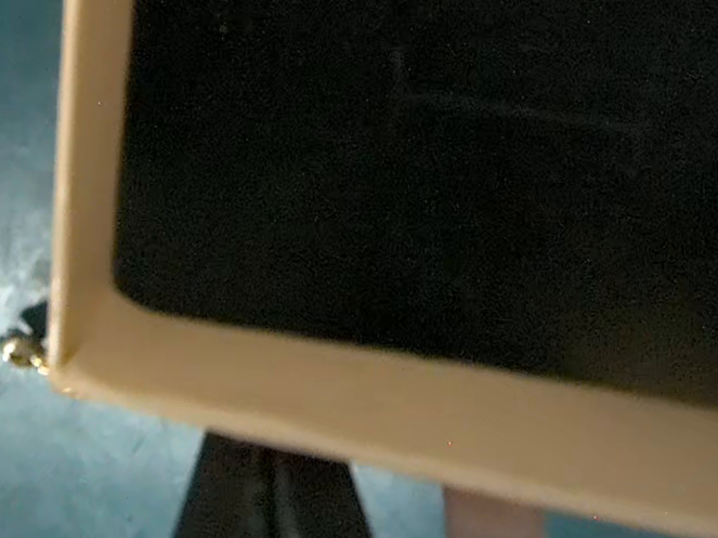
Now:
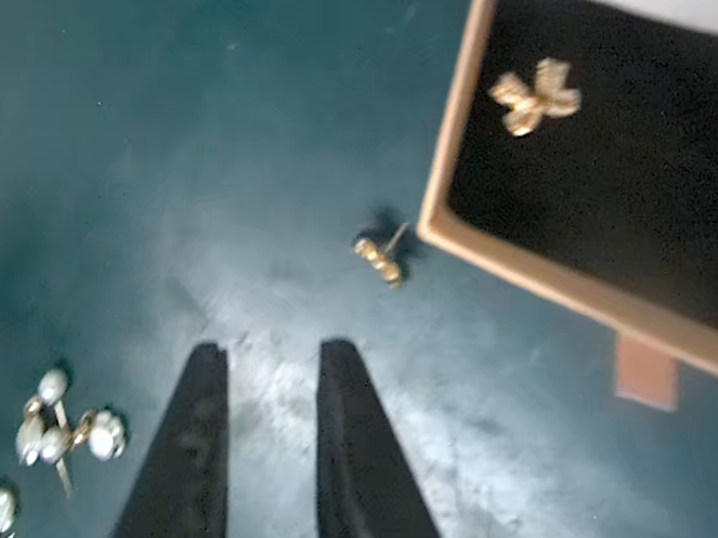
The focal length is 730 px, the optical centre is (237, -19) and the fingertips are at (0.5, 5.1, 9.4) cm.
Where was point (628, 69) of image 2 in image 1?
out of view
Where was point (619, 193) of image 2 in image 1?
[404, 192]
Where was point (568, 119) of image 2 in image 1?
[298, 81]
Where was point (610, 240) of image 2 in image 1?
[398, 279]
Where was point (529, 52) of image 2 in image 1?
out of view
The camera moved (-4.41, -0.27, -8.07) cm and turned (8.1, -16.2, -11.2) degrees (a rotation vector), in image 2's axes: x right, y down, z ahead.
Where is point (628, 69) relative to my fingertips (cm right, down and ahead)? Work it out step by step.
Same point in image 1: out of view, so can't triangulate
Estimated depth ~ 15.2 cm
Right of the camera = (x - centre x) * depth / focal length = (628 - 237) * 15.2 / 730 = 8.1 cm
Down from the camera = (y - centre y) * depth / focal length = (69 - (-19)) * 15.2 / 730 = 1.8 cm
Offset = (right, down, depth) - fingertips = (8.1, 1.8, 15.2) - (0.5, 5.1, 9.4) = (7.6, -3.3, 5.8) cm
Is that point where the fingertips would close? no
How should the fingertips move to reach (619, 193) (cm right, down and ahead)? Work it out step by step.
Same point in image 1: (404, 192)
Lens distortion: small
Without the rotation = (404, 192) rotated by (-8.1, 16.2, 11.2) degrees = (594, 397)
Parallax in y = 397 - 193 = 204 px
Pixels from centre = 397 - (-19) = 416 px
Depth = (focal length * move down - pixels from centre * move ahead) / parallax = (730 * (-0.27) - 416 * (-8.07)) / 204 = (-197.1 - (-3357.12)) / 204 = 3160.02 / 204 = 15.5 cm
Right of the camera ~ 8.1 cm
Down from the camera ~ 4.2 cm
Offset = (right, down, depth) - fingertips = (8.1, 4.2, 15.5) - (0.5, 5.1, 9.4) = (7.6, -0.9, 6.1) cm
Is that point where the fingertips would close? no
